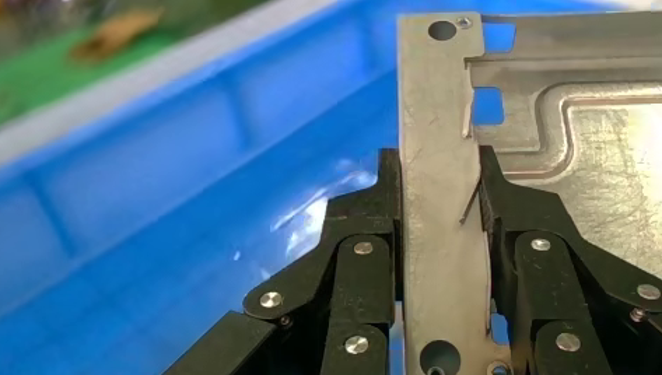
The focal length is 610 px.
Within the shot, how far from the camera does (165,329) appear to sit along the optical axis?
0.354 meters

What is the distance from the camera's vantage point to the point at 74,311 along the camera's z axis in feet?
1.237

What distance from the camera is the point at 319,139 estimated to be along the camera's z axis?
0.456 m

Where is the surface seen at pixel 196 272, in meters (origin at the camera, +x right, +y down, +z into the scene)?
(-0.080, 0.051, 0.382)

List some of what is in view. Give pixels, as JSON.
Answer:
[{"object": "blue tray", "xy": [80, 217]}]

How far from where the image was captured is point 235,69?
0.421 m

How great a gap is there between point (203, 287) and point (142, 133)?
0.350 feet

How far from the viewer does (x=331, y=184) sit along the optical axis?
0.419 metres

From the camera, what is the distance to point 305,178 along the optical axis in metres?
0.428

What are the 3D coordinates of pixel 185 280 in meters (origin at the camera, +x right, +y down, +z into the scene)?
(-0.086, 0.055, 0.378)

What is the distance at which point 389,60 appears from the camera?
1.649ft

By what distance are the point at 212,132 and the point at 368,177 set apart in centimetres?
11.2

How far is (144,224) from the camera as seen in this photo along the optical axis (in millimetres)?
421
